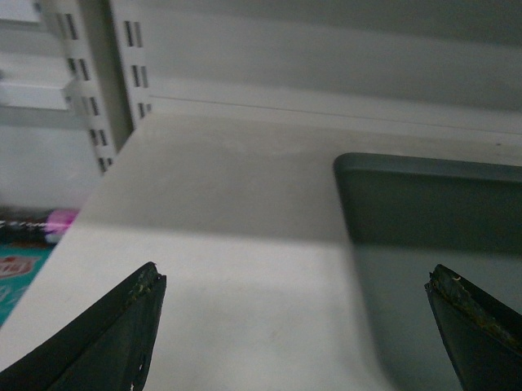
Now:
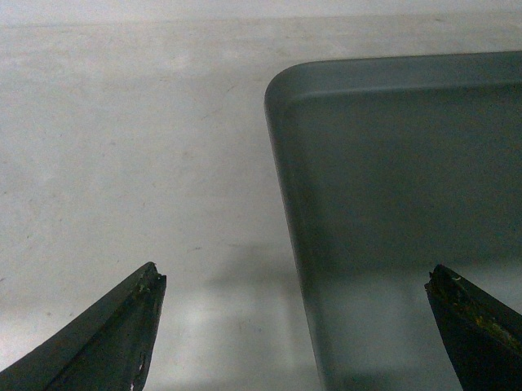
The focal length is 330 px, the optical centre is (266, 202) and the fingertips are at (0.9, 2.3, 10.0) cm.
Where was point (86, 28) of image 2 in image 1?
[234, 121]
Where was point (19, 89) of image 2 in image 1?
[205, 146]
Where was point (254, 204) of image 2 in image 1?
[323, 211]
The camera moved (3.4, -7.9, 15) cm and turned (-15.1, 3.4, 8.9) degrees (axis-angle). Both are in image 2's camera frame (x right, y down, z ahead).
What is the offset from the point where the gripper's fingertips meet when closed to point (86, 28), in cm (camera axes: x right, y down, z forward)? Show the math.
In image 1: (234, 121)
Lens distortion: small
With the camera's turn undone = (234, 121) rotated by (15.1, -3.4, -8.9) degrees = (189, 28)
Shift in x = 189 − 86 = 103 px
Pixels from centre = 189 − 266 = -77 px
Depth = (focal length × move right − pixels from centre × move ahead) ÷ shift = (330 × 3.4 − (-77) × 15) ÷ 103 = (1122 − (-1155)) ÷ 103 = 2277 ÷ 103 = 22.1 cm
Right of the camera ≈ -12.2 cm
Down from the camera ≈ -11.8 cm
From the fingertips = (right, down, depth) − fingertips = (-12.2, -11.8, 22.1) − (0.9, 2.3, 10.0) = (-13.1, -14.1, 12.1) cm
Would the fingertips close on that exact spot? no
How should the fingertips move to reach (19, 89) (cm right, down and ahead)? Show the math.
In image 1: (205, 146)
Lens distortion: small
With the camera's turn undone = (205, 146) rotated by (15.1, -3.4, -8.9) degrees = (163, 62)
Shift in x = 163 − 19 = 144 px
Pixels from centre = 163 − 266 = -103 px
Depth = (focal length × move right − pixels from centre × move ahead) ÷ shift = (330 × 3.4 − (-103) × 15) ÷ 144 = (1122 − (-1545)) ÷ 144 = 2667 ÷ 144 = 18.5 cm
Right of the camera = (x − centre x) × depth ÷ focal length = (19 − 266) × 18.5 ÷ 330 = -13.8 cm
Down from the camera = (y − centre y) × depth ÷ focal length = (89 − 202) × 18.5 ÷ 330 = -6.3 cm
From the fingertips = (right, down, depth) − fingertips = (-13.8, -6.3, 18.5) − (0.9, 2.3, 10.0) = (-14.7, -8.6, 8.5) cm
Would the fingertips close on that exact spot? no
